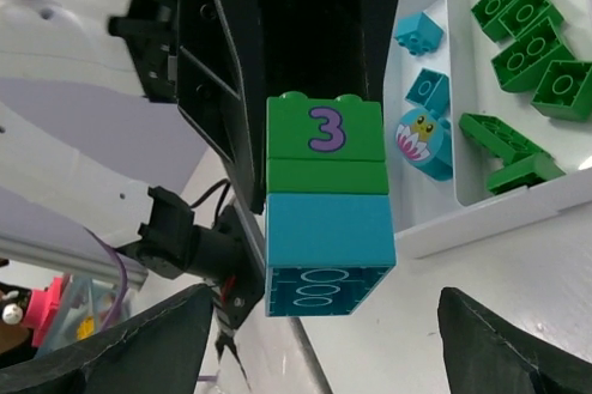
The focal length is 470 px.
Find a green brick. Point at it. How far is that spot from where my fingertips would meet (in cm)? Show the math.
Where the fingertips would meet: pixel (323, 295), depth: about 14.9 cm
Green brick: pixel (289, 176), depth: about 12.0 cm
Ahead = object depth - fingertip depth = 12.0 - 14.9 = -2.9 cm
Right of the fingertips: about -0.8 cm
Down from the fingertips: about -3.4 cm
Distance = sqrt(ahead^2 + right^2 + down^2) = sqrt((-2.9)^2 + (-0.8)^2 + (-3.4)^2) = 4.5 cm
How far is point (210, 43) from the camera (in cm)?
17.6
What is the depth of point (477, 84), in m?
0.382
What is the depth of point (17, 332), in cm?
131.9
